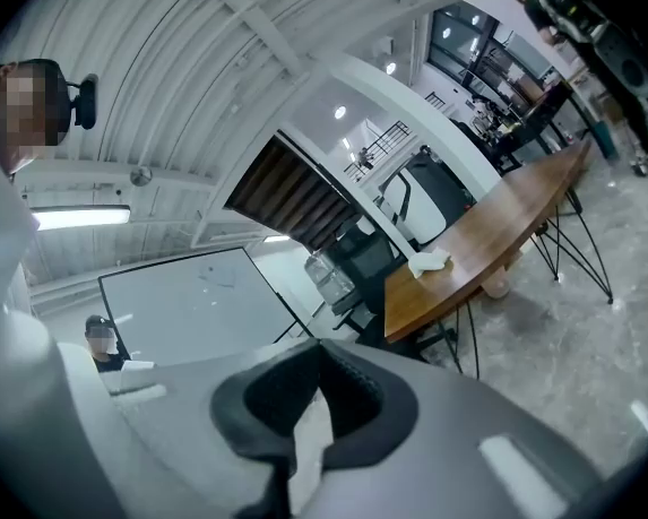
**Question:** Estimate depth: the big whiteboard located at column 189, row 300.
**Answer:** 90 cm

**Question:** Estimate depth: the point at column 311, row 210.
**Answer:** 305 cm

**Question:** Estimate depth: the point at column 357, row 265.
**Answer:** 138 cm

**Question:** Estimate depth: the point at column 454, row 161.
**Answer:** 110 cm

**Question:** Estimate depth: the point at column 182, row 278.
**Answer:** 94 cm

**Question:** Estimate depth: the point at column 261, row 123.
**Answer:** 150 cm

